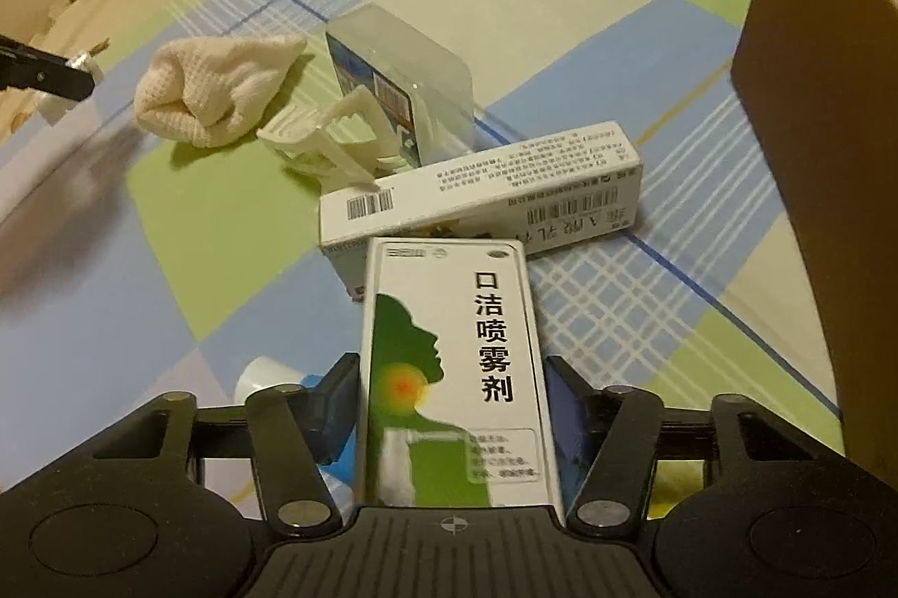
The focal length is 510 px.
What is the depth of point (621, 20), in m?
0.282
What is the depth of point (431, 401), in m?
0.126
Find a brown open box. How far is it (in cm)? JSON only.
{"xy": [865, 155], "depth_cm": 13.6}
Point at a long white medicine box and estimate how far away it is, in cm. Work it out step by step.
Pixel: (488, 189)
Edges: (321, 249), (642, 169)
Size in pixels = √((642 − 321)² + (249 − 169)²) = 331 px
Physical size ≈ 12.4 cm
Distance from the camera = focal length × physical size / size in pixels = 510 × 12.4 / 331 = 19.1 cm
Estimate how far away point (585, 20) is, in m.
0.286
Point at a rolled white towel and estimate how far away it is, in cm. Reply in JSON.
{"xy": [214, 87], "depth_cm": 24.8}
